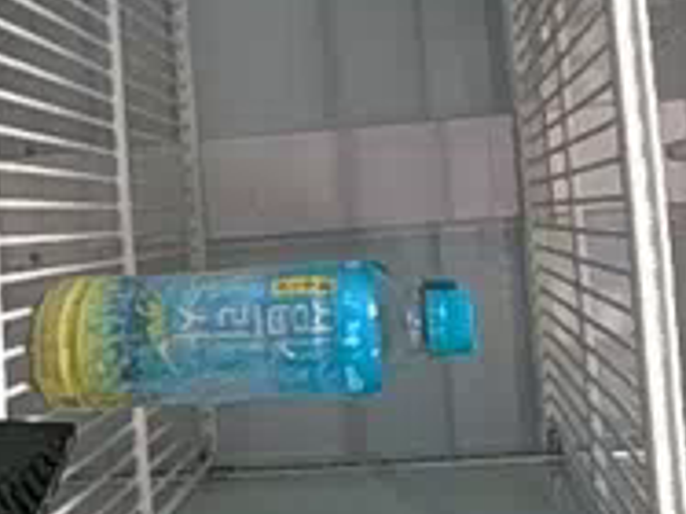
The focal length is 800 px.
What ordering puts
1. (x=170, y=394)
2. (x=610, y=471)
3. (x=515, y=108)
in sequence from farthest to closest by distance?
(x=515, y=108) > (x=610, y=471) > (x=170, y=394)

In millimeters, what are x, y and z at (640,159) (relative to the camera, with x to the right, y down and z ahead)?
(119, -39, 313)

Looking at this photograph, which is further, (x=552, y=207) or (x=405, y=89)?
(x=405, y=89)

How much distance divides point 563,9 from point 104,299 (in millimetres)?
324

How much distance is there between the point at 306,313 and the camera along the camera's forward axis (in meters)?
0.369

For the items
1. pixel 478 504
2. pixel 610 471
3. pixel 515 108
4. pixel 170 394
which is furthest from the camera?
pixel 515 108

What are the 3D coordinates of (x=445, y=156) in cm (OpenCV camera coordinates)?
(8.5, -8.4, 65.5)

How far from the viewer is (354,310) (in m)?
0.368

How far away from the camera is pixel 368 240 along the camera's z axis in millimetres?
677

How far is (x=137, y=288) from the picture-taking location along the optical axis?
39.1 centimetres

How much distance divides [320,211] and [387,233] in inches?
2.32

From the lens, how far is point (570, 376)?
59.3cm

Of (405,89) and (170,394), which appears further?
(405,89)

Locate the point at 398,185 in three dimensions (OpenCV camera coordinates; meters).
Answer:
(0.046, -0.060, 0.661)

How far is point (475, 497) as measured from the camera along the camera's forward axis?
1.869 feet

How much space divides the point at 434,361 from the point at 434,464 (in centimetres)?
8.8

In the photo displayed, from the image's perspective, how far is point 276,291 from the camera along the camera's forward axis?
14.78 inches

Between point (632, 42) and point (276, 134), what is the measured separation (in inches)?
16.08

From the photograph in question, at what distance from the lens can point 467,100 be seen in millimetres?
665

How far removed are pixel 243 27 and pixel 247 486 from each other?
1.240ft

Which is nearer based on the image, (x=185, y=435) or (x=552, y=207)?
(x=552, y=207)

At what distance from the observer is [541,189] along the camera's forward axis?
0.602 metres

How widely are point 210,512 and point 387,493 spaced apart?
127 millimetres
